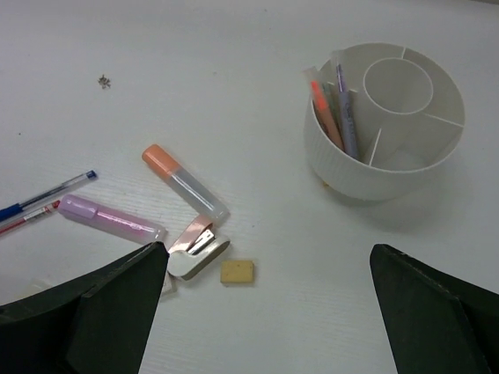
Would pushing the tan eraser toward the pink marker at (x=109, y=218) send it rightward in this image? no
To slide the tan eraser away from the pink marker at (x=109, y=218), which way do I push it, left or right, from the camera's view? right
